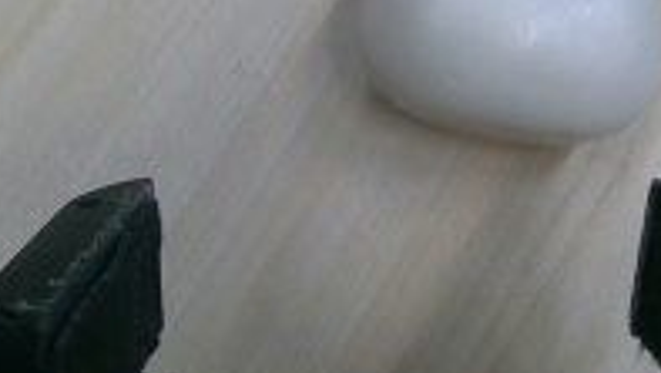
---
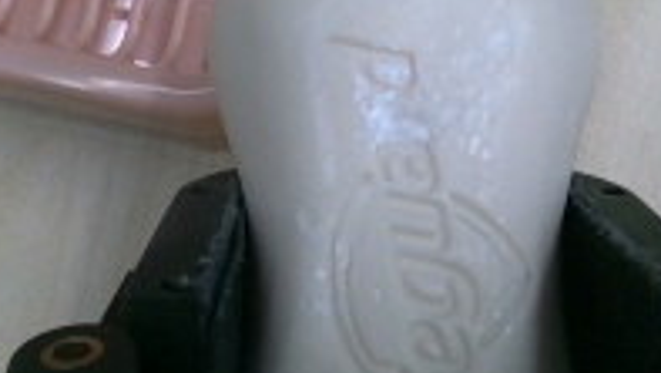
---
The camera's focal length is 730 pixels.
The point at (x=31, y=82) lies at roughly 12.6cm from the camera.
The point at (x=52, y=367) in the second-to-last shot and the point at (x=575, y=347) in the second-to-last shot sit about 9.7cm from each other.
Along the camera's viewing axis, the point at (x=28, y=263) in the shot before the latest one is 7.4cm out.
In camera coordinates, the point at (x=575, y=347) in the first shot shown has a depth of 13.2cm.
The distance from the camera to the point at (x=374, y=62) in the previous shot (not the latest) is 12.4cm.
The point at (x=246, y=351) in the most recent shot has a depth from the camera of 8.1cm.
